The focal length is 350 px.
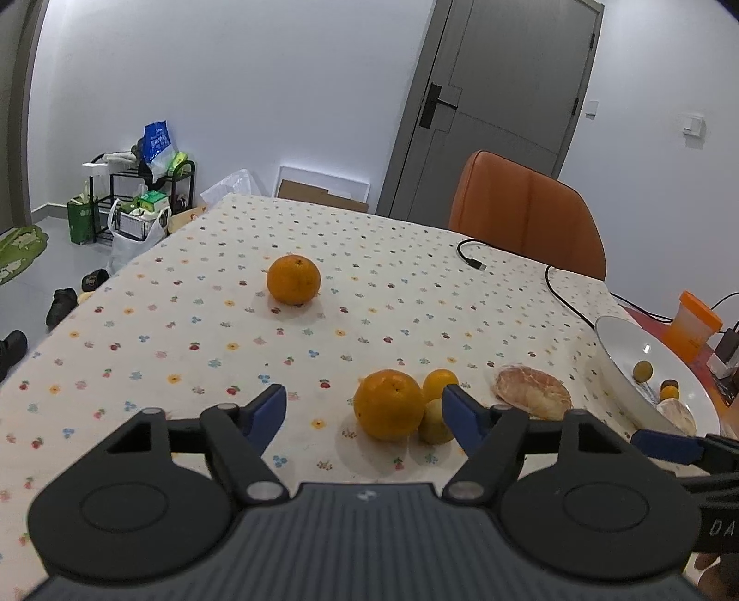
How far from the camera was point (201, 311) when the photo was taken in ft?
0.766

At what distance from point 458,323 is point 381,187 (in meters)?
1.463

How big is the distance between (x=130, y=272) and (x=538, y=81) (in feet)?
6.133

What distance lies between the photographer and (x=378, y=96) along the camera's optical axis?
1400 millimetres

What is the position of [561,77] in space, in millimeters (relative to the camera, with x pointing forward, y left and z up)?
(1265, -1008, 1195)

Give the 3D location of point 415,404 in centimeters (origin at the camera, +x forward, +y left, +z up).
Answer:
(17.5, -2.6, -5.0)

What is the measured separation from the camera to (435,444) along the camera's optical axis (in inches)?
7.37

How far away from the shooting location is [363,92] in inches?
54.71

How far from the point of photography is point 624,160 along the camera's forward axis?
3.415 ft

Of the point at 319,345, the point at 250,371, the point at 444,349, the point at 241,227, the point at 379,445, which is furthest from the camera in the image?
the point at 241,227

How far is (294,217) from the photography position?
43.6 centimetres

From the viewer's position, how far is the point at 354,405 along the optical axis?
17.8 centimetres

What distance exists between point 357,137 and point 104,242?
1.552m

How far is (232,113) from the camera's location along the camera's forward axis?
1.413 metres

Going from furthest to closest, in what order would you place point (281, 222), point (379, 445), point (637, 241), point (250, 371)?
point (637, 241) > point (281, 222) > point (250, 371) > point (379, 445)

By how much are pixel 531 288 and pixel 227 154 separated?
1.622 m

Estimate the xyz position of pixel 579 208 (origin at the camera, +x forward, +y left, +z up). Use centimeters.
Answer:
(68.8, -51.3, 24.2)

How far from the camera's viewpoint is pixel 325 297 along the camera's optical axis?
0.293 metres

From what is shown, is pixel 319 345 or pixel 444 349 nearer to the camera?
pixel 319 345

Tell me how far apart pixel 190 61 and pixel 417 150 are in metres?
1.285

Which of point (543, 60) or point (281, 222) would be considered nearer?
point (281, 222)

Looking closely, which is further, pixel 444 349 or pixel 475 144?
pixel 475 144

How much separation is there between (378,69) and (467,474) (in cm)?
170.8
